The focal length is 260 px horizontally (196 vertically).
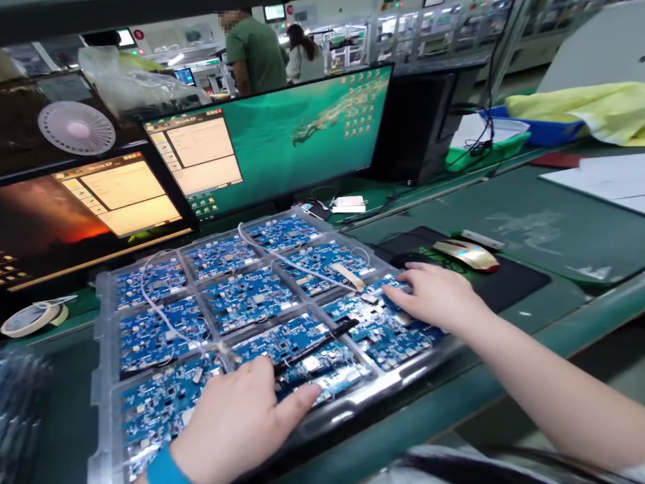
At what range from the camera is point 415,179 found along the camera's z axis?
88.0 centimetres

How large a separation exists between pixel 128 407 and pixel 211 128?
570 mm

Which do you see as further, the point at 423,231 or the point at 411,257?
the point at 423,231

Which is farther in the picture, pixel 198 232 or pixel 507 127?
pixel 507 127

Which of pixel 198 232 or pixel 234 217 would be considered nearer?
pixel 198 232

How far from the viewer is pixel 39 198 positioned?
0.330 m

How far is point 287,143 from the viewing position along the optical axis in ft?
1.822

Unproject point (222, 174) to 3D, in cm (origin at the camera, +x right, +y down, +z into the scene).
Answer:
(-21.3, -19.3, 51.3)

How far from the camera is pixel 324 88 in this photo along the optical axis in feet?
1.667

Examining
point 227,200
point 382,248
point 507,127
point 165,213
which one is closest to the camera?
point 165,213

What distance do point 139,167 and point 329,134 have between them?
0.426m

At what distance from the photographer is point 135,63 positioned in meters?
1.104

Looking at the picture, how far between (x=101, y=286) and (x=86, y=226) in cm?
16.1

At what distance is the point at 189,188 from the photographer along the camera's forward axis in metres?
0.491

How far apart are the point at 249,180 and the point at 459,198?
2.013 ft

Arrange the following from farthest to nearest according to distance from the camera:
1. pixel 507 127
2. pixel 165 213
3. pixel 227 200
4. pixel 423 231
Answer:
pixel 507 127 > pixel 423 231 > pixel 227 200 > pixel 165 213

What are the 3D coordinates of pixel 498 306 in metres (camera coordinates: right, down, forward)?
(0.288, 0.145, 0.536)

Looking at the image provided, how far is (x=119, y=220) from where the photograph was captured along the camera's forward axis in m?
0.447

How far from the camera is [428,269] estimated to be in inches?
15.18

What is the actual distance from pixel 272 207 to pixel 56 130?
0.515m

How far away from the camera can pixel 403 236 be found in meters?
0.690

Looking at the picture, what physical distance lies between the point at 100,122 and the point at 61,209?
0.223 m

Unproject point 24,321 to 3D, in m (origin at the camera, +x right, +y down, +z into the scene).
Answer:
(-0.644, 0.234, 0.427)
